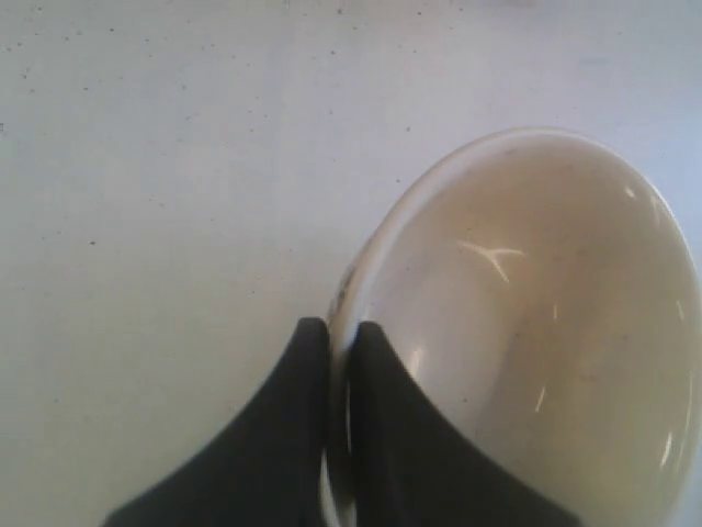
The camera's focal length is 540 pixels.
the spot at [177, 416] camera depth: 7.0 inches.
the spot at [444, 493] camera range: 2.6 inches.
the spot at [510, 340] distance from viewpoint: 6.8 inches.
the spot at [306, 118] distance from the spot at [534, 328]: 4.4 inches.
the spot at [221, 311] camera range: 7.3 inches.
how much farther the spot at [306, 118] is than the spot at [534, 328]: 1.2 inches.
